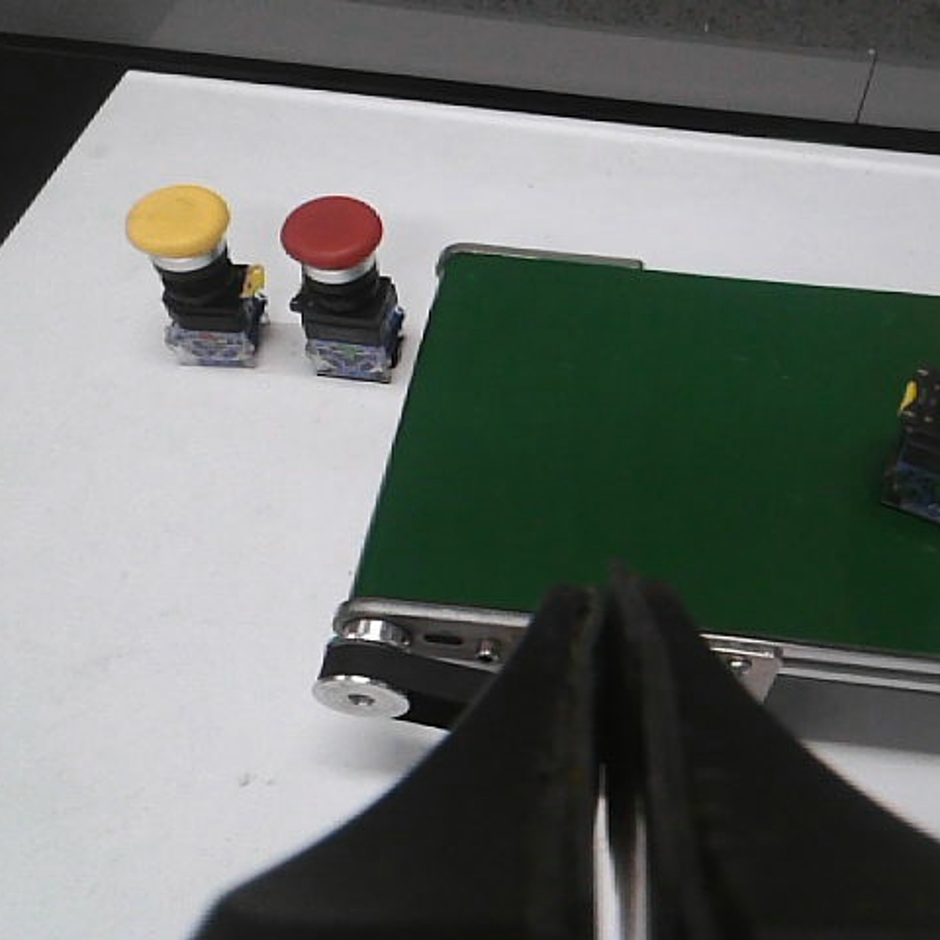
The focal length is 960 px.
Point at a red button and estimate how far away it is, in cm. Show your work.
Pixel: (331, 234)
Opposite edges: (282, 233), (382, 233)
Size in pixels = 382 - 282 = 100 px
Real size: about 3.7 cm
Distance = focal length * real size / size in pixels = 960 * 3.7 / 100 = 35.5 cm
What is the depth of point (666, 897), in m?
0.067
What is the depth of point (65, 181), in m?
0.492
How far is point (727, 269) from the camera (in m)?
0.474
